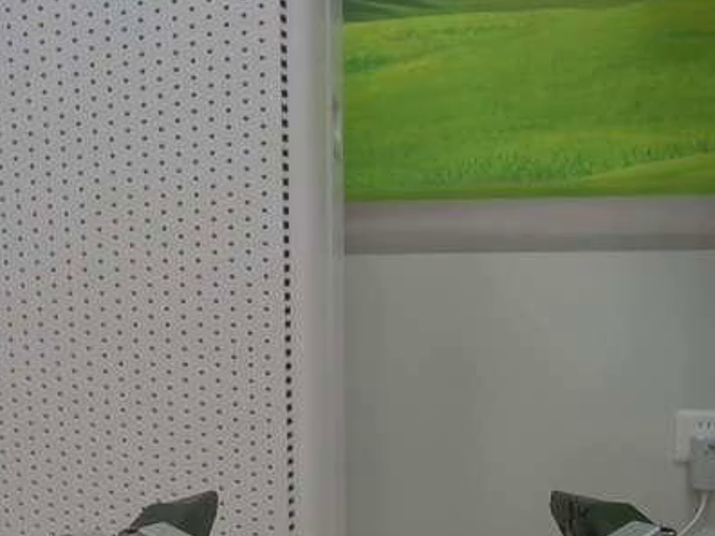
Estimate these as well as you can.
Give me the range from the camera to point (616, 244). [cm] approx. 113.1 cm
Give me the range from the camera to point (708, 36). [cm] approx. 111.4 cm
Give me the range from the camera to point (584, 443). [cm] approx. 114.2 cm
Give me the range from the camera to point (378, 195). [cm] approx. 116.7 cm
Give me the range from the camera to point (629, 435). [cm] approx. 113.4 cm
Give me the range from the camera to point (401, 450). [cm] approx. 117.2 cm
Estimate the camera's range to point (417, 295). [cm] approx. 116.4 cm
